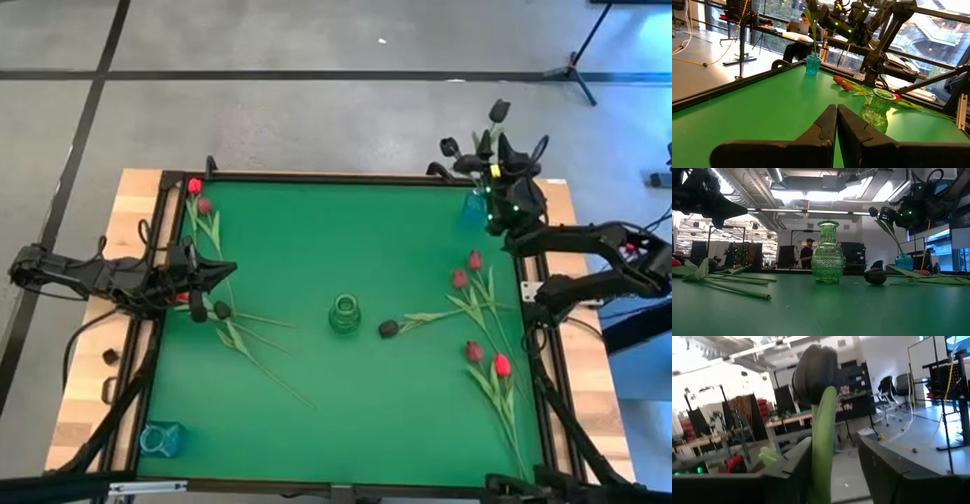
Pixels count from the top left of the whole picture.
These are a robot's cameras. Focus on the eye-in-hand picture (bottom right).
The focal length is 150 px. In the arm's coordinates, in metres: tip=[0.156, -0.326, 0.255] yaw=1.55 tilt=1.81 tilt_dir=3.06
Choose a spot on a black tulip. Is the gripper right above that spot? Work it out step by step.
Black tulip: at (813, 375)
Spot straight below the gripper: (835, 444)
Gap right in the image: about -0.002 m
Gap up in the image: about 0.000 m
Image right, in the arm's axes = (cos(yaw), sin(yaw)) = (cos(1.55), sin(1.55)) = (0.021, 1.000)
Image up, in the arm's axes = (-sin(yaw), cos(yaw)) = (-1.000, 0.021)
Move = gap right * image right + gap up * image up = -0.002 * (0.021, 1.000) + 0.000 * (-1.000, 0.021) = (0.000, -0.002) m
Target = tip + move = (0.156, -0.326) + (0.000, -0.002) = (0.156, -0.328) m
Distance to move = sqrt(0.000^2 + (-0.002)^2) = 0.002 m
Lined up (within 0.02 m)? 0.002 < 0.02, so yes
